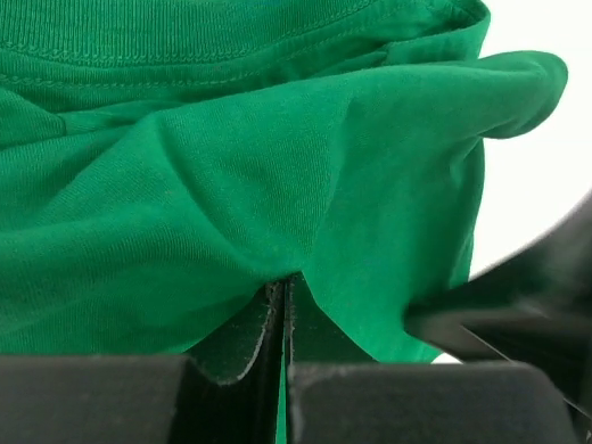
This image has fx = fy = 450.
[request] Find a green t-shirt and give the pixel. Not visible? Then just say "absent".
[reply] <221, 175>
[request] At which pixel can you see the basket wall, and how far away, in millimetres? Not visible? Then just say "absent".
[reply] absent
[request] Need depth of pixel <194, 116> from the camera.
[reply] 119 mm
